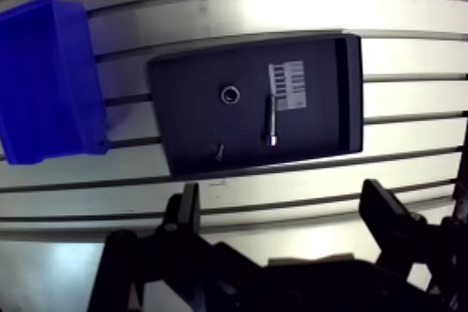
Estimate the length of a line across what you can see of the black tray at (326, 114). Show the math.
Actual size ~ 21.1 cm
Edge pixels: (156, 120), (361, 87)
Size in the image = sqrt((361 - 156)**2 + (120 - 87)**2) = 208 px
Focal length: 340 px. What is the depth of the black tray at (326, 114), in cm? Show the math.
Depth = focal length * actual size / size in the image = 340 * 21.1 / 208 = 34.5 cm
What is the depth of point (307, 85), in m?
0.337
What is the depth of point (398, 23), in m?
0.311
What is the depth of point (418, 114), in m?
0.360
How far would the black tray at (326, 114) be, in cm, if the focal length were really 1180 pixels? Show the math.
Depth = focal length * actual size / size in the image = 1180 * 21.1 / 208 = 119.7 cm
